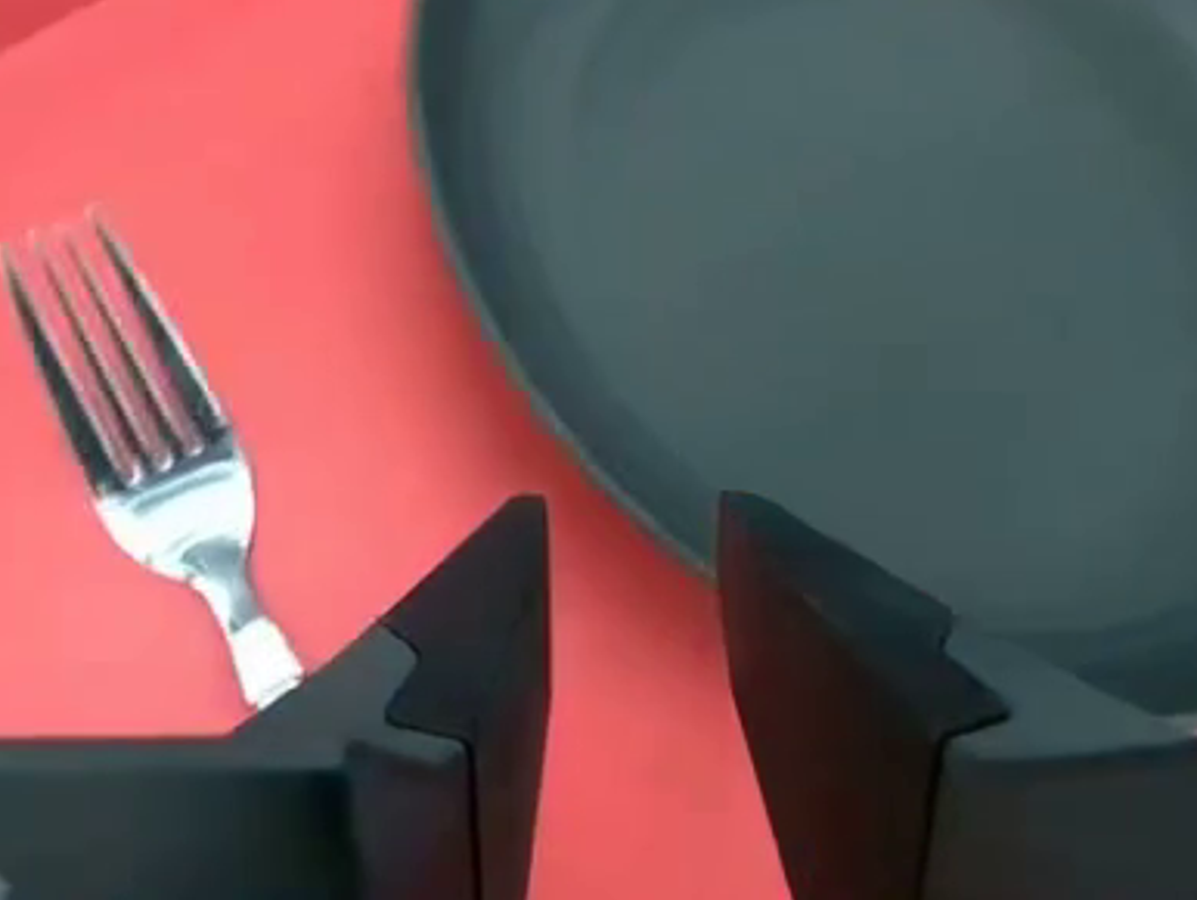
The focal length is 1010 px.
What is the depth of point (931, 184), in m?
0.244
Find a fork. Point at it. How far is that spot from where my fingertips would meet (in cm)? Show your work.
Where the fingertips would meet: pixel (633, 540), depth: about 11.0 cm
Fork: pixel (131, 401), depth: about 19.1 cm
Forward = object depth - fingertip depth = 19.1 - 11.0 = 8.1 cm
Right of the fingertips: about -8.8 cm
Down from the fingertips: about -1.2 cm
Total distance = sqrt(forward^2 + right^2 + down^2) = sqrt(8.1^2 + (-8.8)^2 + (-1.2)^2) = 12.0 cm
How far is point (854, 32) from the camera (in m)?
0.258
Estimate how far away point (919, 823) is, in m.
0.062
